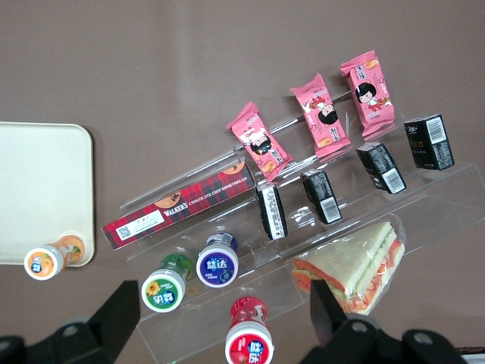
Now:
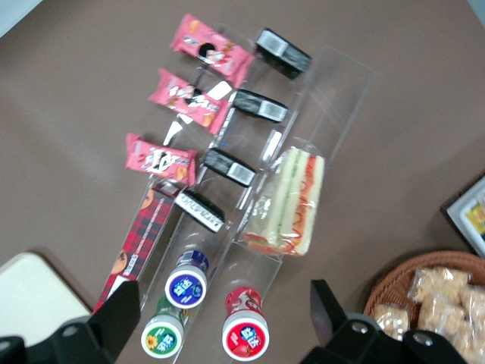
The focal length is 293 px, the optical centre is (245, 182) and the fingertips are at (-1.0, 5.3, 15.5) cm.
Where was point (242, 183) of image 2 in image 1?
[324, 218]
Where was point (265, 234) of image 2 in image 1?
[345, 283]
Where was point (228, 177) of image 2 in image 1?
[316, 204]
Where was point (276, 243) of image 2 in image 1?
[349, 296]
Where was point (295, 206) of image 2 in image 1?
[373, 274]
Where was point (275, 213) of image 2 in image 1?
[359, 270]
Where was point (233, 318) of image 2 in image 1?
[249, 325]
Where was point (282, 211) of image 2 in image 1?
[363, 272]
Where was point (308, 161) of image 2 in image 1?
[393, 242]
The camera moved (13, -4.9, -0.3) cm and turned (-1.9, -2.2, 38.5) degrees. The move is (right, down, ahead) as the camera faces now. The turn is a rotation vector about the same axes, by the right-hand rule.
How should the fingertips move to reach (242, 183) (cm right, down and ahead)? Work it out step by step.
In image 1: (324, 218)
Lens distortion: small
Without the rotation = (324, 218) rotated by (1.9, 2.2, -38.5) degrees = (338, 148)
Shift in x = 338 - 242 = 96 px
Pixels from centre = 338 - 245 = 93 px
Depth = (focal length * move right - pixels from centre * move ahead) / shift = (293 * 13 - 93 * (-0.3)) / 96 = (3809 - (-27.9)) / 96 = 3836.9 / 96 = 40.0 cm
Right of the camera = (x - centre x) * depth / focal length = (242 - 245) * 40.0 / 293 = -0.4 cm
Down from the camera = (y - centre y) * depth / focal length = (183 - 182) * 40.0 / 293 = 0.1 cm
From the fingertips = (right, down, depth) - fingertips = (-0.4, 0.1, 40.0) - (-1.0, 5.3, 15.5) = (0.6, -5.2, 24.5) cm
Would the fingertips close on that exact spot? no
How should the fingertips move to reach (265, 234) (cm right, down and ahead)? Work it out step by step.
In image 1: (345, 283)
Lens distortion: small
Without the rotation = (345, 283) rotated by (1.9, 2.2, -38.5) degrees = (395, 186)
Shift in x = 395 - 265 = 130 px
Pixels from centre = 395 - 245 = 150 px
Depth = (focal length * move right - pixels from centre * move ahead) / shift = (293 * 13 - 150 * (-0.3)) / 130 = (3809 - (-45)) / 130 = 3854 / 130 = 29.6 cm
Right of the camera = (x - centre x) * depth / focal length = (265 - 245) * 29.6 / 293 = 2.0 cm
Down from the camera = (y - centre y) * depth / focal length = (234 - 182) * 29.6 / 293 = 5.3 cm
From the fingertips = (right, down, depth) - fingertips = (2.0, 5.3, 29.6) - (-1.0, 5.3, 15.5) = (3.0, 0.0, 14.1) cm
Would the fingertips close on that exact spot? no
